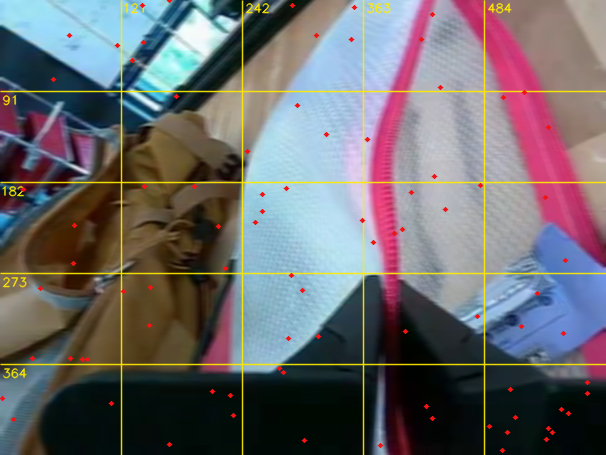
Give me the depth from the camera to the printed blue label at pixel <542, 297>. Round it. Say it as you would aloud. fourteen centimetres
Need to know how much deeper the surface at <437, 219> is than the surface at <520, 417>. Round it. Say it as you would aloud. sixteen centimetres
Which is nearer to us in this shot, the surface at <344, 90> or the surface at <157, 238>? the surface at <344, 90>
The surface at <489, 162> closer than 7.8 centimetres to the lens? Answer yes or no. no
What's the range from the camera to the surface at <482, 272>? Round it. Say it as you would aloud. seventeen centimetres
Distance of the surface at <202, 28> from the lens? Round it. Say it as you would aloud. three hundred twenty-two centimetres
